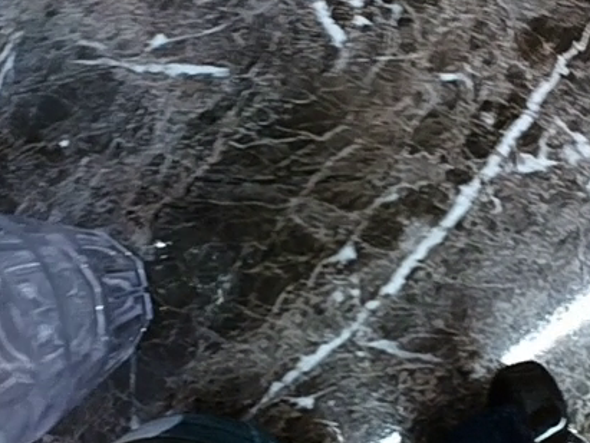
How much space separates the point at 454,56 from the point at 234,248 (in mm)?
135

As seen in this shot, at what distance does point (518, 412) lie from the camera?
5.59 inches

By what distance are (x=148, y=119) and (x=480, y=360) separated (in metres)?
0.193

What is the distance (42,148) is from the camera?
0.774 ft

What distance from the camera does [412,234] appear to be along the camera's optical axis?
21.3cm

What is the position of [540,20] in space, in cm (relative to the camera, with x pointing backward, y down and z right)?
(-20.7, -10.1, 11.7)

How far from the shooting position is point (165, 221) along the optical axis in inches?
8.93

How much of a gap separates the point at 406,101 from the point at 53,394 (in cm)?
18.5

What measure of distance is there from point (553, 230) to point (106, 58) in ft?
0.768

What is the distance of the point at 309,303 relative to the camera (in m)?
0.218

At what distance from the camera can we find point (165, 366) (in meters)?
0.226

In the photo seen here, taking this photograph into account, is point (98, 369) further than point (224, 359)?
No

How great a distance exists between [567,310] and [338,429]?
0.123 m

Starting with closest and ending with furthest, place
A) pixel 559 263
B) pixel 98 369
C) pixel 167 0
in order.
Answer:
1. pixel 98 369
2. pixel 559 263
3. pixel 167 0

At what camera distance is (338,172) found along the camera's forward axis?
218 mm

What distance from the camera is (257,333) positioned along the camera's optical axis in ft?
0.725

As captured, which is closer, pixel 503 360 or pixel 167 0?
pixel 503 360

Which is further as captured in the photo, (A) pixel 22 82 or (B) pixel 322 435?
(A) pixel 22 82

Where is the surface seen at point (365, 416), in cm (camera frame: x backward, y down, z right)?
(-21.4, 9.0, 3.2)

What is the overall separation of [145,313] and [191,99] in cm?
10.2

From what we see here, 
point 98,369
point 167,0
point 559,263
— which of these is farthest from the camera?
point 167,0

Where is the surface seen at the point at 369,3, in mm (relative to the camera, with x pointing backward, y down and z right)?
(-217, -104, 34)

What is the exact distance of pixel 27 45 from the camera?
23.9cm
